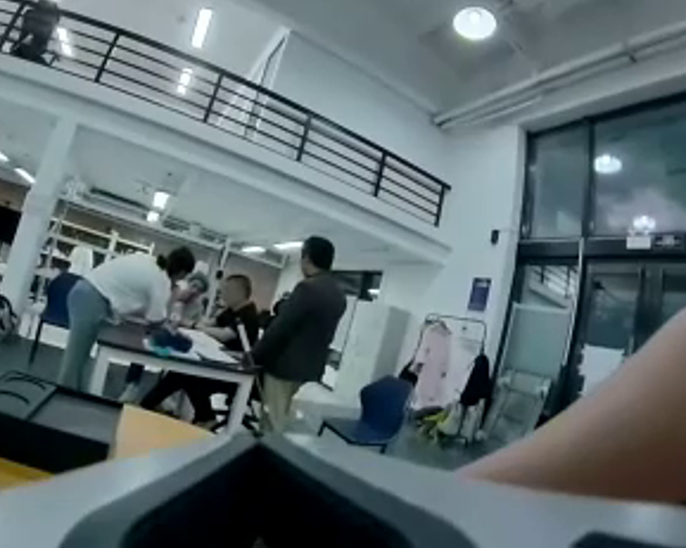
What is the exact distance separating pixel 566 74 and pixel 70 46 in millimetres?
5910

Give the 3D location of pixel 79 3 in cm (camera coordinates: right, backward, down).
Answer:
(-346.9, -331.9, -382.7)

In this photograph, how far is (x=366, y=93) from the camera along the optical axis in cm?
504.7

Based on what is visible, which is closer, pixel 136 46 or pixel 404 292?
pixel 136 46

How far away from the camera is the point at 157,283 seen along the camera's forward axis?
1.880 m

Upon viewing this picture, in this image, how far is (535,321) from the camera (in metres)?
4.523

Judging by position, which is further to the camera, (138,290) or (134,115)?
(134,115)

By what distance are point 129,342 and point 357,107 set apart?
15.225ft

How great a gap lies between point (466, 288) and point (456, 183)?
1680 mm

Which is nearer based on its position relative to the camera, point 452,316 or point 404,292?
point 452,316

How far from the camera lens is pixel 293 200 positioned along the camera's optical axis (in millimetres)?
4073

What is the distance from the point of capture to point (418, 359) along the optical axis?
189.12 inches

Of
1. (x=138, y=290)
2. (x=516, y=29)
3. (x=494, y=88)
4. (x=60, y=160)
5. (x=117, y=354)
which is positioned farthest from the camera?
(x=494, y=88)

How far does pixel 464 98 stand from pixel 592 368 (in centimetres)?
419.8

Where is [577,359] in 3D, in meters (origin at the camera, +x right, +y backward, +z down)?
(2.783, -3.977, 0.998)

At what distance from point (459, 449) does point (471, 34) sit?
197.25 inches

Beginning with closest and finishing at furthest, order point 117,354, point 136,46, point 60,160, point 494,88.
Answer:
point 117,354, point 60,160, point 136,46, point 494,88

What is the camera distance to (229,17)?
4.020m

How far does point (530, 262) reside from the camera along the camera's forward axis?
15.633ft

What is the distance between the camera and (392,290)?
6.045m

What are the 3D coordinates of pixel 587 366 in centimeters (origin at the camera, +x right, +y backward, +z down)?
(284.6, -386.7, 106.1)

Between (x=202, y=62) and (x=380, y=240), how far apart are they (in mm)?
3240

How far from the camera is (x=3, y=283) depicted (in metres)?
2.361
